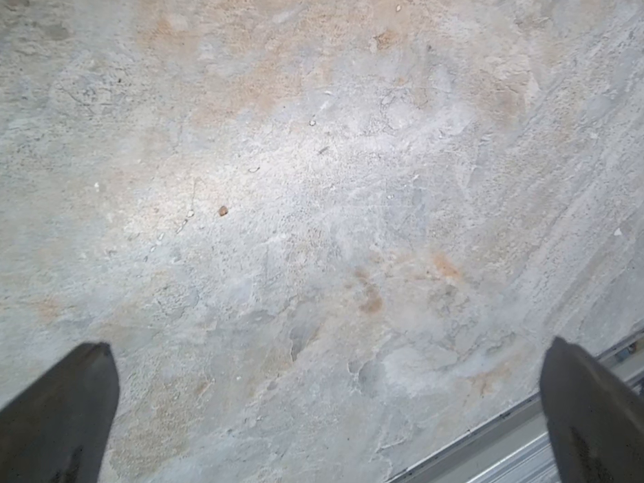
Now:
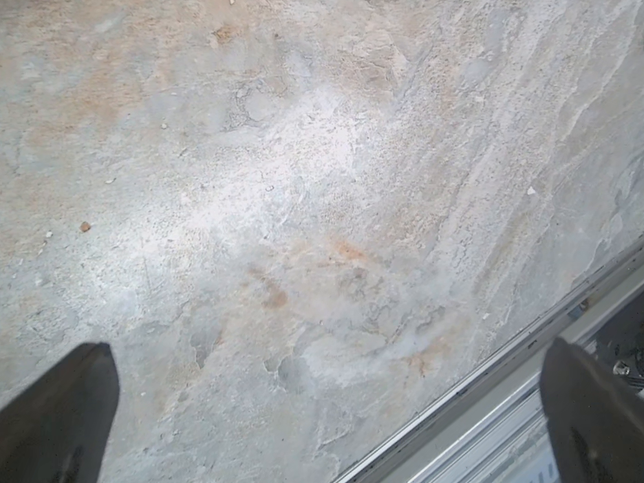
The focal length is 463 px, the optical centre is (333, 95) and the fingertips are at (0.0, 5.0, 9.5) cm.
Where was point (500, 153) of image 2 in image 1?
[600, 191]
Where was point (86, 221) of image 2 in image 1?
[225, 206]
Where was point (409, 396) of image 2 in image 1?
[465, 414]
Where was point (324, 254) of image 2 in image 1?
[423, 267]
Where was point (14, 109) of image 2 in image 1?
[185, 87]
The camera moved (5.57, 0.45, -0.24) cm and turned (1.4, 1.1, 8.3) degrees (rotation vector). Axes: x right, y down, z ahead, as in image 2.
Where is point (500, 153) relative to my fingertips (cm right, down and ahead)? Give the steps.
Match in image 1: (600, 191)
Lens distortion: small
Corrected for the turn = (600, 191) rotated by (-1.4, -1.1, -8.3) degrees = (601, 163)
Disparity in x = 601 - 500 = 101 px
Pixels from centre = 601 - 333 = 268 px
Depth = (focal length * move right - pixels from centre * move ahead) / disparity = (463 * 5.57 - 268 * (-0.24)) / 101 = (2578.91 - (-64.32)) / 101 = 2643.23 / 101 = 26.2 cm
Right of the camera ~ 9.4 cm
Down from the camera ~ 3.0 cm
Offset = (right, down, depth) - fingertips = (9.4, 3.0, 26.2) - (0.0, 5.0, 9.5) = (9.4, -2.0, 16.7) cm
Would the fingertips close on that exact spot? no
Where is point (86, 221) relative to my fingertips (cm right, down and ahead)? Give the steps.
Match in image 1: (225, 206)
Lens distortion: small
Corrected for the turn = (225, 206) rotated by (-1.4, -1.1, -8.3) degrees = (233, 234)
Disparity in x = 233 - 86 = 147 px
Pixels from centre = 233 - 333 = -100 px
Depth = (focal length * move right - pixels from centre * move ahead) / disparity = (463 * 5.57 - (-100) * (-0.24)) / 147 = (2578.91 - 24) / 147 = 2554.91 / 147 = 17.4 cm
Right of the camera ~ -9.3 cm
Down from the camera ~ 4.4 cm
Offset = (right, down, depth) - fingertips = (-9.3, 4.4, 17.4) - (0.0, 5.0, 9.5) = (-9.3, -0.6, 7.9) cm
Would the fingertips close on that exact spot? no
